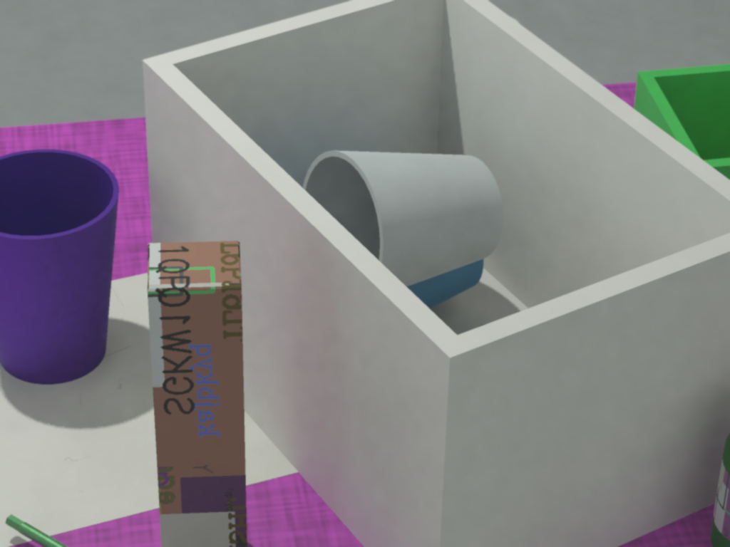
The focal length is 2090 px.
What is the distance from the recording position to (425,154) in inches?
44.05

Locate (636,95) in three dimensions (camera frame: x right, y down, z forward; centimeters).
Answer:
(17.0, -11.1, 130.6)

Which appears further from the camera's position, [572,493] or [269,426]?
[269,426]

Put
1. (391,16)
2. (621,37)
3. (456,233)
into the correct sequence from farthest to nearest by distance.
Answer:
(621,37), (391,16), (456,233)

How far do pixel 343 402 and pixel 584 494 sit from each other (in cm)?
12.8

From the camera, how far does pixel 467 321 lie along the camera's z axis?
122.1 cm

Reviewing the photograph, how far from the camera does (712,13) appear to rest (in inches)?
123.37

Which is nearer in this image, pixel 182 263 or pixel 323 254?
pixel 182 263

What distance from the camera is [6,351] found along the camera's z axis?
3.822 ft

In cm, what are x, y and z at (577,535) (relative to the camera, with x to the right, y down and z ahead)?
(10.7, 13.2, 105.0)

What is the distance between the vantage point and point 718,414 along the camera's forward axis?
106.1 cm

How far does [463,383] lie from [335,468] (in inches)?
6.06

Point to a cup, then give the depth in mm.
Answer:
(55, 267), 1113 mm

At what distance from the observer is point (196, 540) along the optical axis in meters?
1.021

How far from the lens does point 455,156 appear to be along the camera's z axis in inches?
44.42

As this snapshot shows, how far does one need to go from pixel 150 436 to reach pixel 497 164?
0.258 m

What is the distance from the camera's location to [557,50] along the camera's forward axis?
119.48 inches

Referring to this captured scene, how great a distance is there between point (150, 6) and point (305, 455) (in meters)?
2.100
